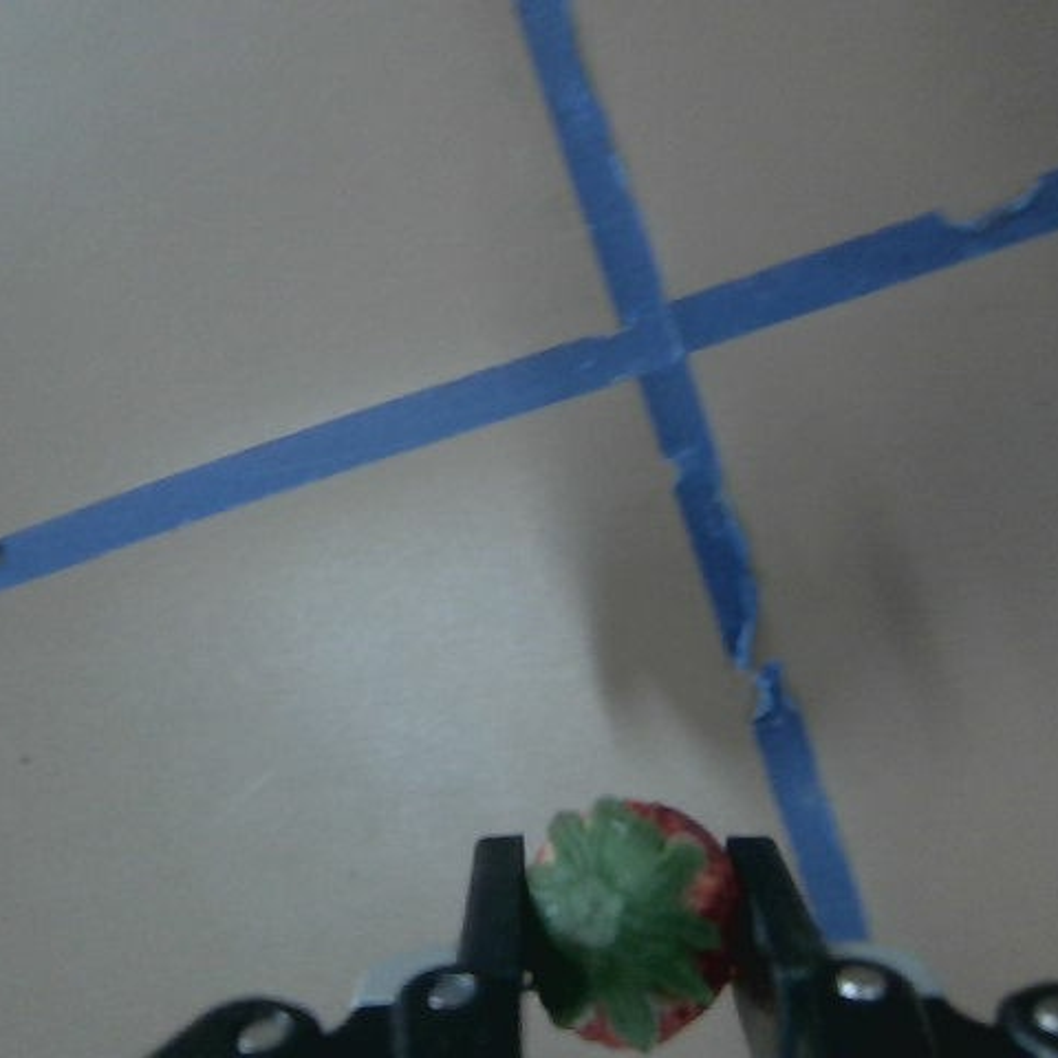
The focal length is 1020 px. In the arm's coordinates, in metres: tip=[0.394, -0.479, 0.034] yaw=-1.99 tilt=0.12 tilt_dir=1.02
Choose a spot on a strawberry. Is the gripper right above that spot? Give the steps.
Strawberry: pixel (635, 893)
Spot straight below the gripper: (625, 900)
Gap right in the image ≈ 0.002 m
Gap up in the image ≈ 0.013 m
Image right, in the arm's axes = (cos(yaw), sin(yaw)) = (cos(-1.99), sin(-1.99)) = (-0.407, -0.913)
Image up, in the arm's axes = (-sin(yaw), cos(yaw)) = (0.913, -0.407)
Move = gap right × image right + gap up × image up = 0.002 × (-0.407, -0.913) + 0.013 × (0.913, -0.407) = (0.011, -0.007) m
Target = tip + move = (0.394, -0.479) + (0.011, -0.007) = (0.405, -0.486) m
Distance to move = √(0.011² + (-0.007)²) = 0.013 m
Lined up (within 0.02 m)? 0.013 < 0.02, so yes
